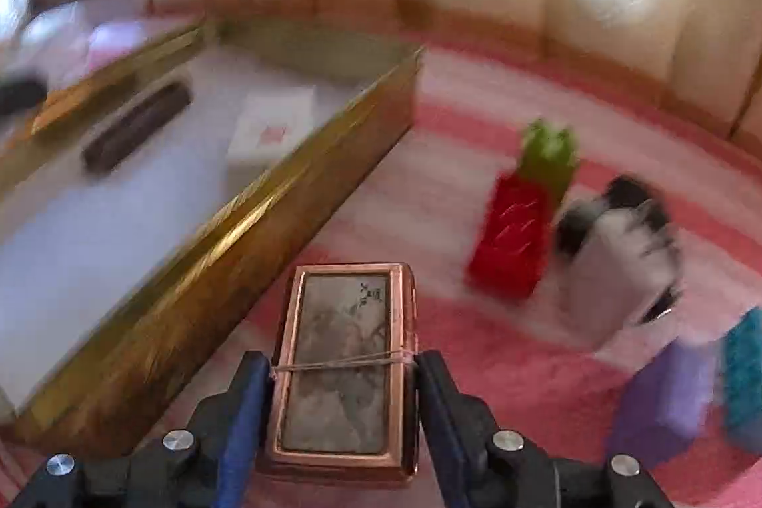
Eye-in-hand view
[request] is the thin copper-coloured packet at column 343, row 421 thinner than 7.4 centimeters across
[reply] Yes
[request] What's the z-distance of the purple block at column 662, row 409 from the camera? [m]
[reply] The purple block at column 662, row 409 sits about 0.090 meters away.
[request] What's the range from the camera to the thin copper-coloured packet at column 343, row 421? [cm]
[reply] The camera is 10.1 centimeters from the thin copper-coloured packet at column 343, row 421.
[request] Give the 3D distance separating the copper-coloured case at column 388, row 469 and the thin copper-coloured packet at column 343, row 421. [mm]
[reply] Estimated: 18 millimeters.
